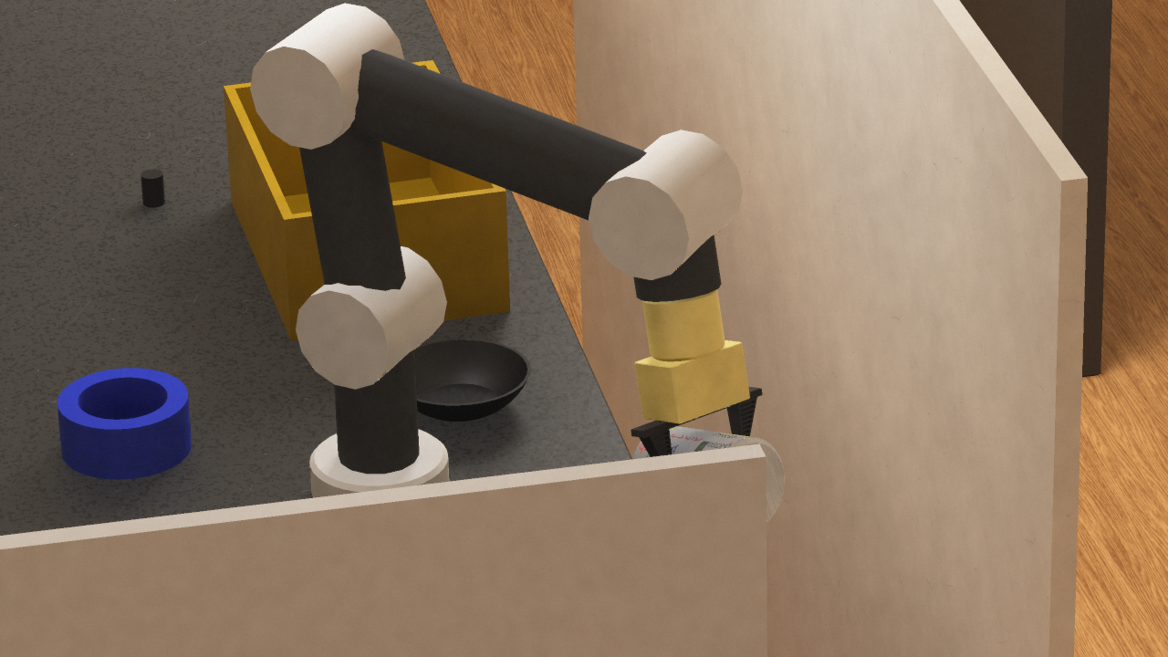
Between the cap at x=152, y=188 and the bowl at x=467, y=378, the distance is 1.6 feet.
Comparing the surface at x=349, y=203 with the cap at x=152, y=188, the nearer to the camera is the surface at x=349, y=203.
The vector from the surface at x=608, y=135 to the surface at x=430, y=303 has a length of 4.5 feet.
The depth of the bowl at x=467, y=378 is 12.9 feet.
